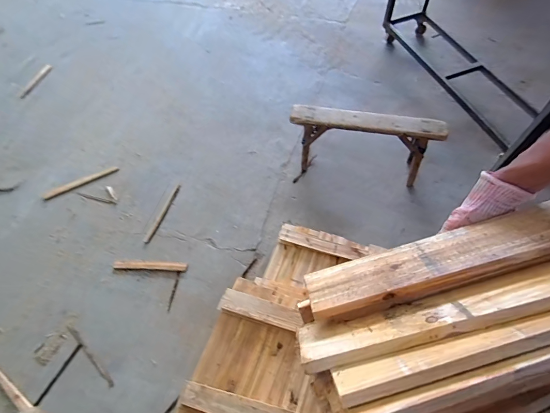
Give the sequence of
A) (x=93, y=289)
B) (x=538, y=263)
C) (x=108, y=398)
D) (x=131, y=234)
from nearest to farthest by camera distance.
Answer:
(x=538, y=263) < (x=108, y=398) < (x=93, y=289) < (x=131, y=234)

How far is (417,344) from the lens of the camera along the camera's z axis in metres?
0.329

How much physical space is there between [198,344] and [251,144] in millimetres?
1533

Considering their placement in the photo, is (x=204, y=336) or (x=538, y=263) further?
(x=204, y=336)

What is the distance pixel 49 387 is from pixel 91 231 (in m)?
0.979

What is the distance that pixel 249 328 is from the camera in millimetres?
1116

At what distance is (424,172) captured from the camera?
2.346 metres

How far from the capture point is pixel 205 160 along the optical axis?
2587 millimetres

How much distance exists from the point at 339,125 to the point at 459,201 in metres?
1.050

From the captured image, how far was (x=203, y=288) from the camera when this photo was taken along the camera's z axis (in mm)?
2042

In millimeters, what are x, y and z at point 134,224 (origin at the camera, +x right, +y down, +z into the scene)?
(-1023, 134, 2319)

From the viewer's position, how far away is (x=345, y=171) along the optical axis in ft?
8.018

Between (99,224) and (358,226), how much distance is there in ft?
6.211

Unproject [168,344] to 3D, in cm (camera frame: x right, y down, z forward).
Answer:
(-64.1, 83.5, 192.0)

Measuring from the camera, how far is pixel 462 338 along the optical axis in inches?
12.53

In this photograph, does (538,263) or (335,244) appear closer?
(538,263)

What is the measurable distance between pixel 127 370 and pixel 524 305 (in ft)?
6.718

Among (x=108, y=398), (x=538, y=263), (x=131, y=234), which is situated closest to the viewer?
(x=538, y=263)

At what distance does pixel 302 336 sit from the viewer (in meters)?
0.387

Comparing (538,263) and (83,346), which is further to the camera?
(83,346)

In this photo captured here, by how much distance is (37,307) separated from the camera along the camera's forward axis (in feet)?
6.550

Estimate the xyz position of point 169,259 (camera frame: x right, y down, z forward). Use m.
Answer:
(-0.709, 0.356, 2.134)

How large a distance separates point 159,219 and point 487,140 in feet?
8.064
